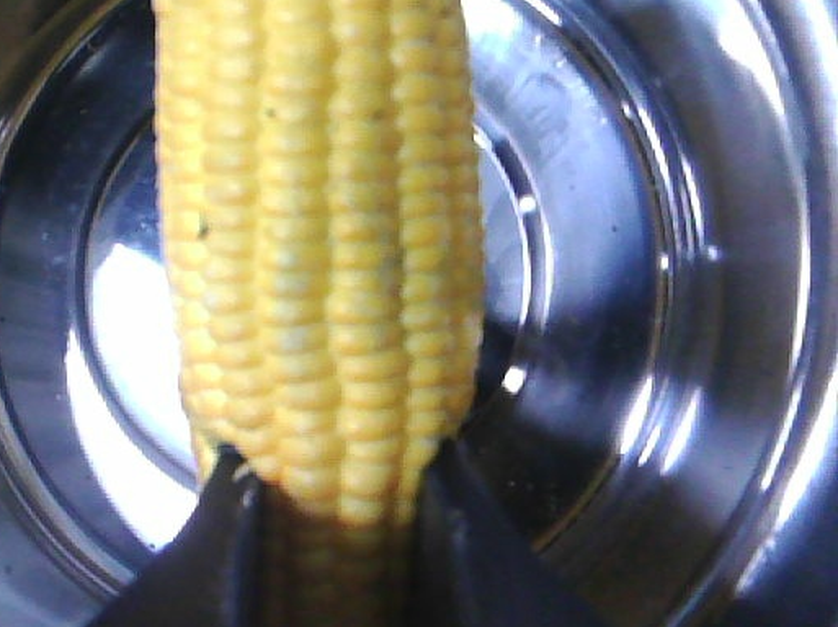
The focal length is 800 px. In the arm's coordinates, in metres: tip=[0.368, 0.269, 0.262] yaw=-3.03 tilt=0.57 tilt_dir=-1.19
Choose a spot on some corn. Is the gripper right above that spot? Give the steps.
Corn: at (322, 198)
Going straight down, the gripper lands at: (326, 497)
Offset right in the picture ≈ 0.007 m
Offset up in the picture ≈ 0.034 m
Picture right, in the arm's axes = (cos(yaw), sin(yaw)) = (cos(-3.03), sin(-3.03)) = (-0.994, -0.111)
Picture up, in the arm's axes = (-sin(yaw), cos(yaw)) = (0.111, -0.994)
Move = offset right * picture right + offset up * picture up = 0.007 * (-0.994, -0.111) + 0.034 * (0.111, -0.994) = (-0.003, -0.035) m
Goal = tip + move = (0.368, 0.269) + (-0.003, -0.035) = (0.365, 0.234) m
Length of the move = sqrt((-0.003)^2 + (-0.035)^2) = 0.035 m
Lined up (within 0.02 m)? 0.035 >= 0.02, so no
